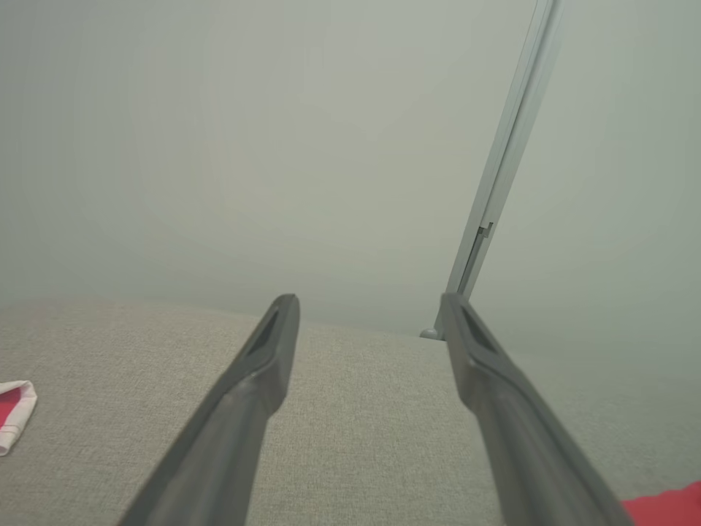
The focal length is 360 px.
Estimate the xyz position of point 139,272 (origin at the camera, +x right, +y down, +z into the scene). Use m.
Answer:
(-0.390, 0.018, 0.681)

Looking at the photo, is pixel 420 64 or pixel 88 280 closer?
pixel 420 64

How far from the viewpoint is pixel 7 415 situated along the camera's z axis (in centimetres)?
22.9

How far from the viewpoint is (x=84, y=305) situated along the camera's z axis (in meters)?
0.414

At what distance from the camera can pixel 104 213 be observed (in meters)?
0.644

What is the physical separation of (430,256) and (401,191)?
14.7cm

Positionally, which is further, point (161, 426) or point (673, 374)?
point (673, 374)

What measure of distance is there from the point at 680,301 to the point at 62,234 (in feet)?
4.397

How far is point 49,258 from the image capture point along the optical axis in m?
0.660

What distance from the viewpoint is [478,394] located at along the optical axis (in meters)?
0.074

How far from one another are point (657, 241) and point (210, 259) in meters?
0.959

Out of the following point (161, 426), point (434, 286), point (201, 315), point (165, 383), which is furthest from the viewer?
point (434, 286)

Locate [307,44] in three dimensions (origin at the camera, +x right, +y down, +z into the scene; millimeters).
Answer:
(-69, -350, 587)

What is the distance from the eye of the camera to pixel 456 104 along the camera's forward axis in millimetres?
633

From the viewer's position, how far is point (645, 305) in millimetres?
802

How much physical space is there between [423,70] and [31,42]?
60.8 centimetres

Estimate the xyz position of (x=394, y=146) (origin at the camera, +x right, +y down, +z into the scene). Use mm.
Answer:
(79, -209, 647)

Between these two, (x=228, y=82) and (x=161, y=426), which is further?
(x=228, y=82)

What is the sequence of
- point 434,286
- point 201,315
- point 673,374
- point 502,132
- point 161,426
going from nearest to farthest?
1. point 161,426
2. point 201,315
3. point 502,132
4. point 434,286
5. point 673,374

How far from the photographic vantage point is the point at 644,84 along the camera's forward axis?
2.108ft

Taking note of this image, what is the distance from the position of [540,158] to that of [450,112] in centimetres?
20.8

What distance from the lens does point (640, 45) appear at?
0.620 meters

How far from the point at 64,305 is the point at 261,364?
1.466 ft
